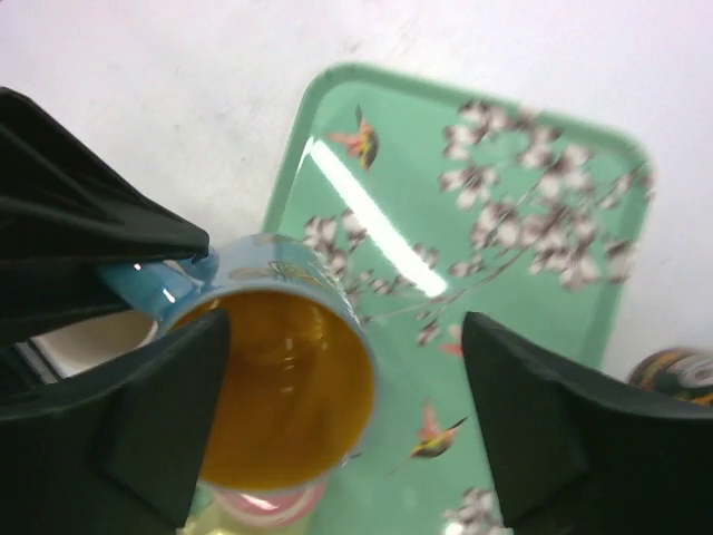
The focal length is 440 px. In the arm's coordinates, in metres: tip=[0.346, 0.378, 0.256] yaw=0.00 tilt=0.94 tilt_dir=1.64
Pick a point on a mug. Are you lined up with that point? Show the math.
Mug: pixel (298, 392)
Spot straight below the gripper: (348, 319)
Error right in the picture ≈ -0.028 m
Error up in the picture ≈ -0.037 m
Picture right, in the arm's axes = (cos(yaw), sin(yaw)) = (cos(0.00), sin(0.00)) = (1.000, 0.000)
Picture up, in the arm's axes = (-sin(yaw), cos(yaw)) = (0.000, 1.000)
Move = error right * picture right + error up * picture up = -0.028 * (1.000, 0.000) + (-0.037) * (0.000, 1.000) = (-0.028, -0.037) m
New position = tip + move = (0.346, 0.378) + (-0.028, -0.037) = (0.318, 0.341) m
Distance to move = sqrt((-0.028)^2 + (-0.037)^2) = 0.046 m
Lined up (within 0.02 m)? 0.046 >= 0.02, so no
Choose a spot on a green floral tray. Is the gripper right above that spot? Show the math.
Green floral tray: pixel (449, 201)
Spot straight below the gripper: (348, 319)
Error right in the picture ≈ 0.066 m
Error up in the picture ≈ 0.093 m
Picture right, in the arm's axes = (cos(yaw), sin(yaw)) = (cos(0.00), sin(0.00)) = (1.000, 0.000)
Picture up, in the arm's axes = (-sin(yaw), cos(yaw)) = (0.000, 1.000)
Move = error right * picture right + error up * picture up = 0.066 * (1.000, 0.000) + 0.093 * (0.000, 1.000) = (0.066, 0.093) m
New position = tip + move = (0.346, 0.378) + (0.066, 0.093) = (0.412, 0.471) m
Distance to move = sqrt(0.066^2 + 0.093^2) = 0.114 m
Lined up (within 0.02 m)? 0.114 >= 0.02, so no
